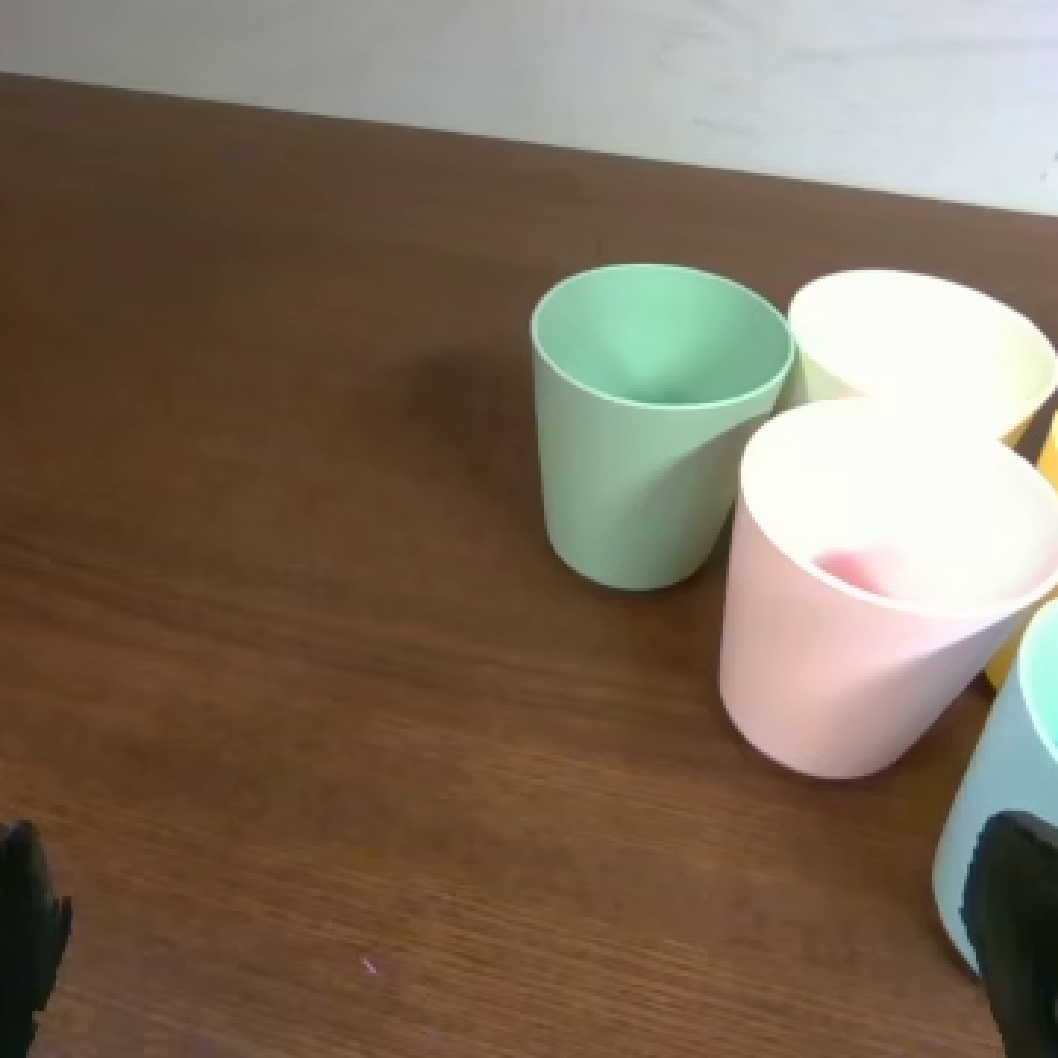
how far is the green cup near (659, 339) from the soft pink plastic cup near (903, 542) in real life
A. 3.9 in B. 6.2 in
A

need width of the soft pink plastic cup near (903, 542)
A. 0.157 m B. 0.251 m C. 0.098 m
C

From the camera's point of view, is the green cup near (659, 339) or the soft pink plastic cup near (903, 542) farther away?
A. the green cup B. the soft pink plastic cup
A

